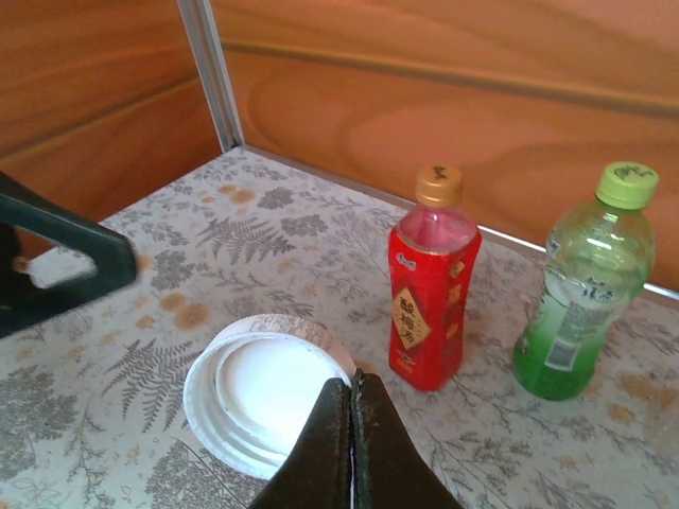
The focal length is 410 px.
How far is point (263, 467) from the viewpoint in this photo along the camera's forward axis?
9.9 centimetres

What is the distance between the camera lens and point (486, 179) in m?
0.557

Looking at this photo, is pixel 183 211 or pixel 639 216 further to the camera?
pixel 183 211

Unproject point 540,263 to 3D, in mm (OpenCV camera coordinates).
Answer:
(246, 6, 507)

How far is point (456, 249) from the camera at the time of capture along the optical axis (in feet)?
0.929

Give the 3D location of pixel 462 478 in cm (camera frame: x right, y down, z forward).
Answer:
(9.8, 17.9, 33.3)

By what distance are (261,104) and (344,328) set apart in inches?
19.65

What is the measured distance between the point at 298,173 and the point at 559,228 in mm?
503

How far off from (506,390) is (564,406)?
0.050 meters

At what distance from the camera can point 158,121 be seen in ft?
2.451

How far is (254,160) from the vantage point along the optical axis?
0.769 m

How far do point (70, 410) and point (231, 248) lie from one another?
266 mm

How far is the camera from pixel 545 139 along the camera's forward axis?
1.572 ft

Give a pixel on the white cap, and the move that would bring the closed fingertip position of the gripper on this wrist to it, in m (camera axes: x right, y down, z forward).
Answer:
(261, 392), offset (-0.021, 0.001, 0.005)

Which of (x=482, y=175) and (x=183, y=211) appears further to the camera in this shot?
(x=183, y=211)

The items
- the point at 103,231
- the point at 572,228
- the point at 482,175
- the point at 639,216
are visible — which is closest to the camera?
the point at 103,231

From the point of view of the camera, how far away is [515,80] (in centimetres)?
46.4

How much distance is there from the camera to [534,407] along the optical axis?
37.1 centimetres
